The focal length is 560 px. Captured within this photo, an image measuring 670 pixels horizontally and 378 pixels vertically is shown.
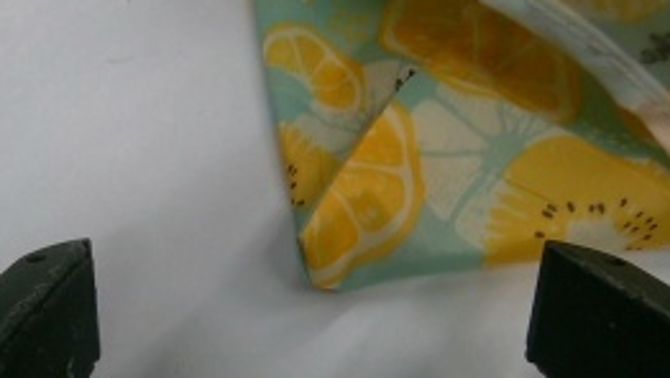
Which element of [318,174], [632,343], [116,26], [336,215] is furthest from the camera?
[116,26]

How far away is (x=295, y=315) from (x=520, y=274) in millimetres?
51

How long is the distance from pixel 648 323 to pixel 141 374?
0.087m

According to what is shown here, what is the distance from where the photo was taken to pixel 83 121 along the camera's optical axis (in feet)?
0.436

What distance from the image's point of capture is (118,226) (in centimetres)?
12.0

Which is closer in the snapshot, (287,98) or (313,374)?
(313,374)

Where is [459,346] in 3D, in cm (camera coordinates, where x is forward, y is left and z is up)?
(11.8, -2.6, -3.3)

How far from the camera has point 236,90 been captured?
0.469 ft

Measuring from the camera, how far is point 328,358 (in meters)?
0.112

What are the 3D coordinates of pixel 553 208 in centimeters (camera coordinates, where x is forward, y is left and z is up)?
(11.6, -4.3, -0.4)

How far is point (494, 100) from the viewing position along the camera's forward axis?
123 millimetres

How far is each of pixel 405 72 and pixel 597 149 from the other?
0.144 feet

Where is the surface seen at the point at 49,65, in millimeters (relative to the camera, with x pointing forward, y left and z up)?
(140, 75, 33)

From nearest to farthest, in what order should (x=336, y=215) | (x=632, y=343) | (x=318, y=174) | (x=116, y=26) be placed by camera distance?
(x=632, y=343)
(x=336, y=215)
(x=318, y=174)
(x=116, y=26)

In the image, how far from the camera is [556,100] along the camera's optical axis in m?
0.130

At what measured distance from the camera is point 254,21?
0.155 m

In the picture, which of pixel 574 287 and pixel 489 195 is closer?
pixel 574 287

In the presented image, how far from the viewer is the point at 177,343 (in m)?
0.109

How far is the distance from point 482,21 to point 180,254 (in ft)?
0.314

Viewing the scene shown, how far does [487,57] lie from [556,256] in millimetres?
69

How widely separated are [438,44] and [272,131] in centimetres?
4.8

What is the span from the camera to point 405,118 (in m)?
0.118

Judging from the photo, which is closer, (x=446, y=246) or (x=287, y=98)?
(x=446, y=246)
